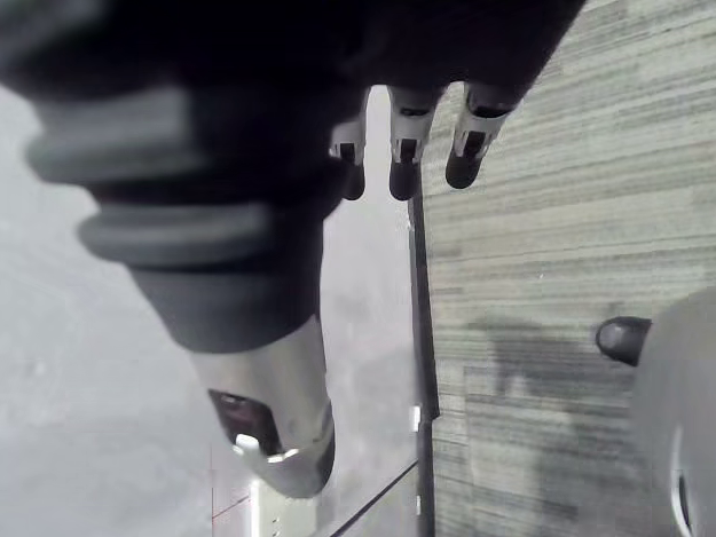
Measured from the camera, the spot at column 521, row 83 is 8.9 cm away.
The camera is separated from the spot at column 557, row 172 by 58.0 cm.
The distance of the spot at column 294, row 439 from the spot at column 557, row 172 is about 63.6 cm.
